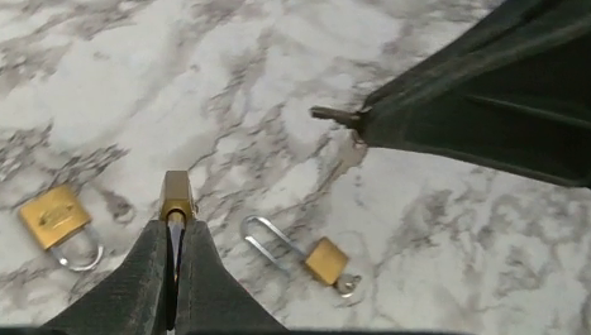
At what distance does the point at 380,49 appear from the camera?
1.906ft

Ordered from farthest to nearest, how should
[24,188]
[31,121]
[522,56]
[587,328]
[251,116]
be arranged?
[587,328], [251,116], [31,121], [24,188], [522,56]

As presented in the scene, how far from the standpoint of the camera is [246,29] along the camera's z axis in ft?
1.638

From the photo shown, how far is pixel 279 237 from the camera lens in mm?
421

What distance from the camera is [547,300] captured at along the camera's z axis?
1.776 feet

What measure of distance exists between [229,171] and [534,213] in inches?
13.05

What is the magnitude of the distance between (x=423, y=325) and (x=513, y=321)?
10.0 centimetres

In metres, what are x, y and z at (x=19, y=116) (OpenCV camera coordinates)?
(-0.191, -0.035, 0.354)

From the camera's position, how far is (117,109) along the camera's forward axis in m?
0.396

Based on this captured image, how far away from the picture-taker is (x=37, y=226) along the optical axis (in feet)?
1.055

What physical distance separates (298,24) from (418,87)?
0.361 m

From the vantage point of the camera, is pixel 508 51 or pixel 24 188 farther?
pixel 24 188

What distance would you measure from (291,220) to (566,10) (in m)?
0.279

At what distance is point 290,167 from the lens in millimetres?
456

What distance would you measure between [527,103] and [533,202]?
1.405ft

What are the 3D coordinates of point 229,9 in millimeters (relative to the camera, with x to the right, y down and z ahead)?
(-62, -145, 500)

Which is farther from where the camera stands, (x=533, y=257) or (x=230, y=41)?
(x=533, y=257)

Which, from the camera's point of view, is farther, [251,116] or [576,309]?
[576,309]

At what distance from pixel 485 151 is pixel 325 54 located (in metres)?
0.347

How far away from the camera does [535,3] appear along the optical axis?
0.195 metres

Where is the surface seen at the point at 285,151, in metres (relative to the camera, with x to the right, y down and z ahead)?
(-0.010, -0.014, 0.461)

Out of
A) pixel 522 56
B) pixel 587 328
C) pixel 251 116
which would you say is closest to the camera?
pixel 522 56

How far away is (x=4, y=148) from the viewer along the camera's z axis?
1.113 ft
